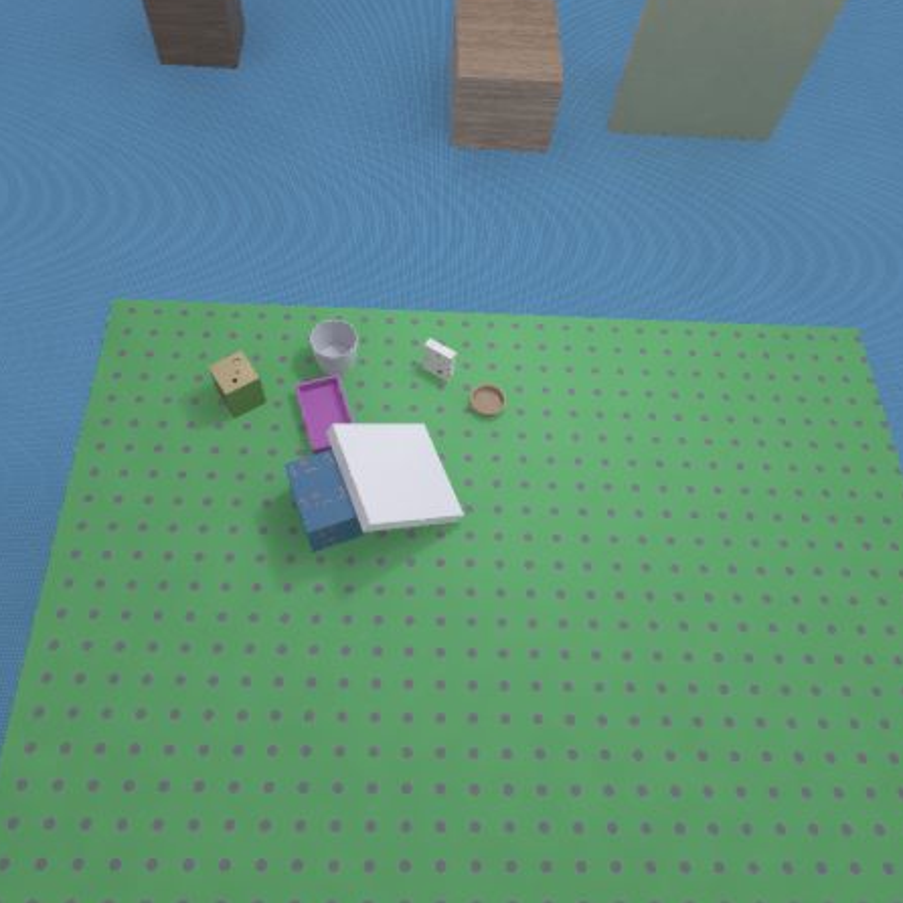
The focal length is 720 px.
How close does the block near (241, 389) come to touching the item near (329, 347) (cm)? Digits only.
10.0

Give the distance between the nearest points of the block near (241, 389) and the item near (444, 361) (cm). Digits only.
26.4

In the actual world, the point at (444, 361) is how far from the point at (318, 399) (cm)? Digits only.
21.3

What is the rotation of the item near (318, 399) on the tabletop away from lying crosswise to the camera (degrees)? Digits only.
71

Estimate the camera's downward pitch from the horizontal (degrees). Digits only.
61

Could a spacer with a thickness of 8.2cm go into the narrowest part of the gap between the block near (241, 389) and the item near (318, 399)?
no

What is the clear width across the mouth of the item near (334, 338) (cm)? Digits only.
7.2

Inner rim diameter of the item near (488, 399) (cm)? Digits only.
5.2

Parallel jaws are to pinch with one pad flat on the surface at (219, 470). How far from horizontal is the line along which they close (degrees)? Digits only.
90

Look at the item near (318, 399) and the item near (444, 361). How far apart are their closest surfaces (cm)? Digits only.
14.2

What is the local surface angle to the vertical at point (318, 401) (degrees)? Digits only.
90

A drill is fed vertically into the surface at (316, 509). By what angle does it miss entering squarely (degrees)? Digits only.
0

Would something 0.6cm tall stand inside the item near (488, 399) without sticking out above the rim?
yes

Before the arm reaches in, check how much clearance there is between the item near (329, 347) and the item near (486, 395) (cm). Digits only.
19.9

